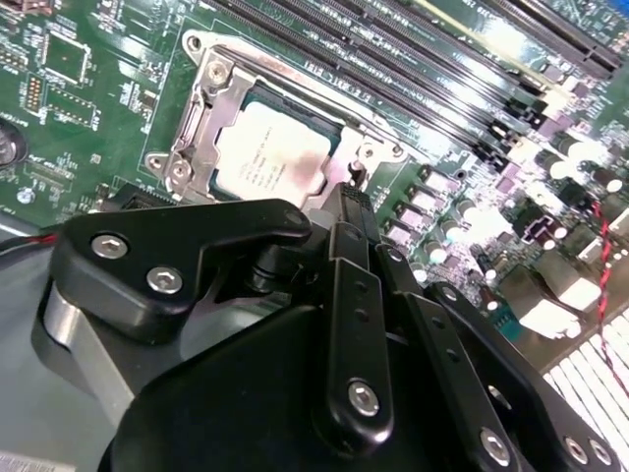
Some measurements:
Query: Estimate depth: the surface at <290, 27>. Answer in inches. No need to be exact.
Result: 6
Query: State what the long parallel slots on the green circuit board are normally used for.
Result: They are normally used to hold plug-in memory modules.
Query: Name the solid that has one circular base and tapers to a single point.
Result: That solid is a cone.
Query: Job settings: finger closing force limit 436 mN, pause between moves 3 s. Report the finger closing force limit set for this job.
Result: 436 mN
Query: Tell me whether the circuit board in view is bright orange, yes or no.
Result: No, the circuit board is green.
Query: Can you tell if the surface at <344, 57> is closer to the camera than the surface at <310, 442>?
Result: no
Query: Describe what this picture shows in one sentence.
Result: A black robotic gripper with jointed fingers reaches over a green computer motherboard with a processor in its socket.
